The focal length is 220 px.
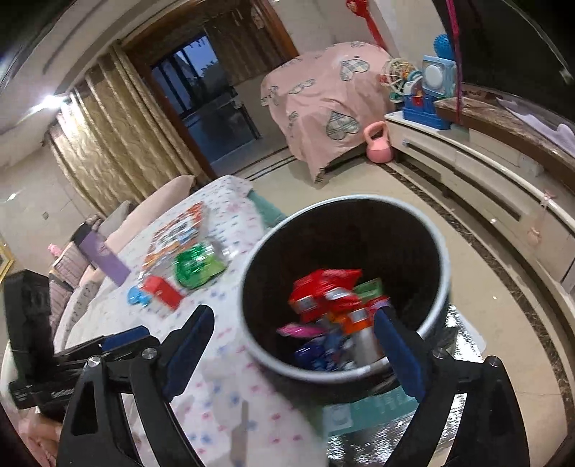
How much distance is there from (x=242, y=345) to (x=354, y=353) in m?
0.11

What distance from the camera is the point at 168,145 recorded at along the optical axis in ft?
5.87

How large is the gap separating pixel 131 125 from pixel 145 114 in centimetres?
21.6

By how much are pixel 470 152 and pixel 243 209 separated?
0.77 meters

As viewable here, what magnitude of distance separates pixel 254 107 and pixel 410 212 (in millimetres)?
3526

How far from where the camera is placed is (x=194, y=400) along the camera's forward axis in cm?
17.5

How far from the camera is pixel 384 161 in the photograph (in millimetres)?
1229

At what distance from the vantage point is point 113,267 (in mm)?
434

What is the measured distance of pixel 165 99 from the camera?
1649 millimetres

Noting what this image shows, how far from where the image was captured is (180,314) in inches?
11.04

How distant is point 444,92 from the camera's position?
61.6 cm

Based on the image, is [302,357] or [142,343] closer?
[142,343]

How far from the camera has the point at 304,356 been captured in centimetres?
21.4

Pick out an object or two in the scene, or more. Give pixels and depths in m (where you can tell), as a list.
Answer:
- pink kettlebell (378, 143): 1.181 m
- TV cabinet (484, 168)

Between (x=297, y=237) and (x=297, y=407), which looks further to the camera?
(x=297, y=237)

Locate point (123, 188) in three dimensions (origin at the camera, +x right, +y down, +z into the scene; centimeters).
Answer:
(-195.1, -66.7, 193.8)

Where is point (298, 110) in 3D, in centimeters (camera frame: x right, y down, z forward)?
(3.7, -87.4, 122.6)

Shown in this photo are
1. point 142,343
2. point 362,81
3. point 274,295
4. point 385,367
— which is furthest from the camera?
point 362,81
